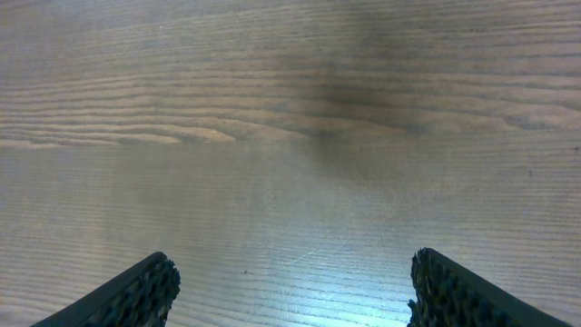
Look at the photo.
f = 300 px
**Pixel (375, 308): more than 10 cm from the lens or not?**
yes

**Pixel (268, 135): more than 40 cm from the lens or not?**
no

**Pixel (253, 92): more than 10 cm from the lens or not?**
yes

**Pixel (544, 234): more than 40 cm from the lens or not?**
no

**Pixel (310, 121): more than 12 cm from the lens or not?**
yes

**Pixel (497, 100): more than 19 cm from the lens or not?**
yes

